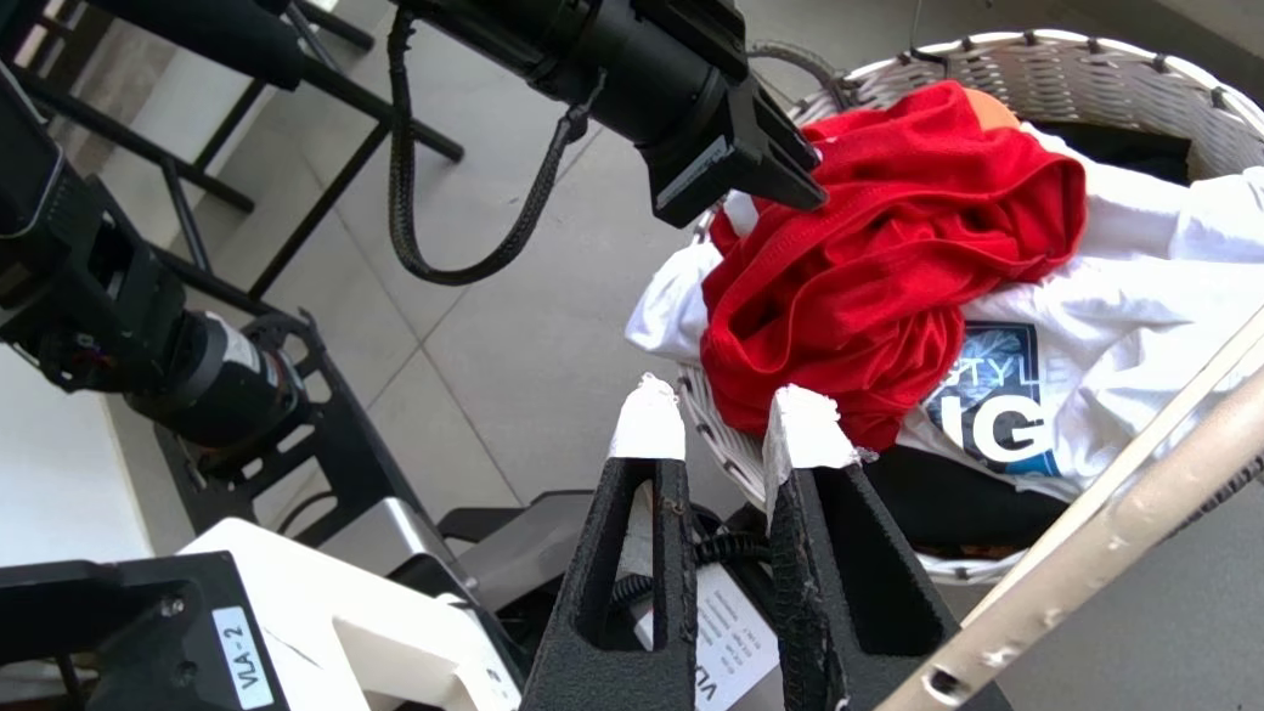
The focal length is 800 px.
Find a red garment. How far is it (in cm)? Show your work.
Position in the image: (954, 214)
Opposite edges: (723, 416), (996, 130)
Size in pixels = √((996 - 723)² + (416 - 130)²) = 395 px
Physical size ≈ 22.2 cm
Distance from the camera = focal length × physical size / size in pixels = 800 × 22.2 / 395 = 45.0 cm
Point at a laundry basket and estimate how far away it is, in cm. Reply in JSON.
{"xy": [1068, 77], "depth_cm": 49.2}
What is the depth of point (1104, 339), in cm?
43.0
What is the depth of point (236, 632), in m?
0.29
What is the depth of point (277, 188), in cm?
149.8
